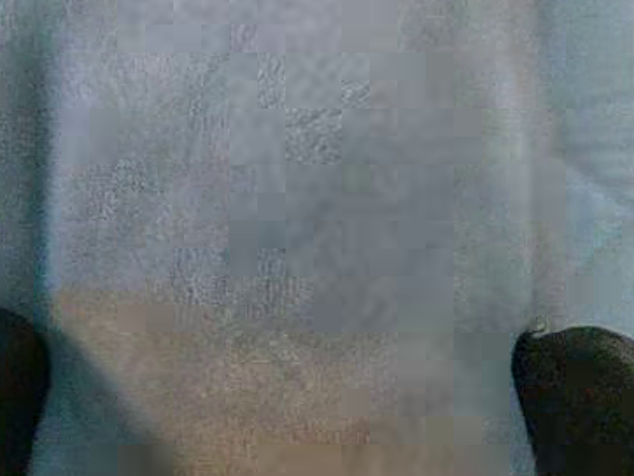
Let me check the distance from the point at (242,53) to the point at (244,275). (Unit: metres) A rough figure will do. 0.03 metres
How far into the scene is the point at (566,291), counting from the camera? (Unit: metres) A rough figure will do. 0.11 metres
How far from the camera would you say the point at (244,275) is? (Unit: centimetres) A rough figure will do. 9 centimetres
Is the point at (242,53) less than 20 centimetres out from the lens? Yes
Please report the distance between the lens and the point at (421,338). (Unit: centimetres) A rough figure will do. 9 centimetres
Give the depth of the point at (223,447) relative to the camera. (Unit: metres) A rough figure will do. 0.09 metres
